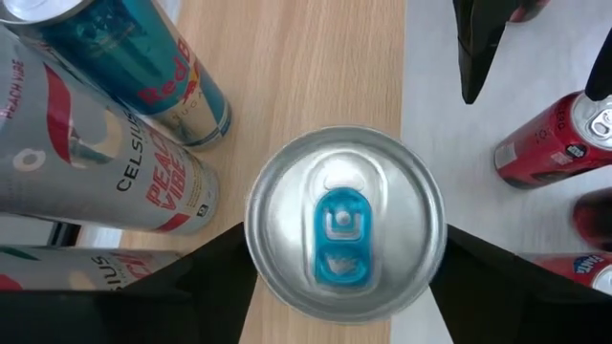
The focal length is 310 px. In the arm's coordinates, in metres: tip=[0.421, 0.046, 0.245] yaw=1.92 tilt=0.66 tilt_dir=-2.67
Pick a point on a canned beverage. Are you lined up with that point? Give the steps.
Canned beverage: at (345, 225)
Going straight down, the gripper lands at: (337, 228)
Error right in the image ~ 0.002 m
Error up in the image ~ -0.003 m
Image right, in the arm's axes = (cos(yaw), sin(yaw)) = (cos(1.92), sin(1.92)) = (-0.342, 0.940)
Image up, in the arm's axes = (-sin(yaw), cos(yaw)) = (-0.940, -0.342)
Move = error right * image right + error up * image up = 0.002 * (-0.342, 0.940) + (-0.003) * (-0.940, -0.342) = (0.002, 0.003) m
New position = tip + move = (0.421, 0.046) + (0.002, 0.003) = (0.423, 0.049) m
Length of the move = sqrt(0.002**2 + 0.003**2) = 0.004 m
Lined up (within 0.02 m)? 0.004 < 0.02, so yes
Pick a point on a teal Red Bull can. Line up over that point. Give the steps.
Teal Red Bull can: at (134, 66)
Going straight down, the gripper lands at: (337, 228)
Error right in the image ~ -0.085 m
Error up in the image ~ 0.070 m
Image right, in the arm's axes = (cos(yaw), sin(yaw)) = (cos(1.92), sin(1.92)) = (-0.342, 0.940)
Image up, in the arm's axes = (-sin(yaw), cos(yaw)) = (-0.940, -0.342)
Move = error right * image right + error up * image up = -0.085 * (-0.342, 0.940) + 0.070 * (-0.940, -0.342) = (-0.037, -0.104) m
New position = tip + move = (0.421, 0.046) + (-0.037, -0.104) = (0.384, -0.058) m
Length of the move = sqrt((-0.037)**2 + (-0.104)**2) = 0.110 m
Lined up already (within 0.02 m)? 0.110 >= 0.02, so no
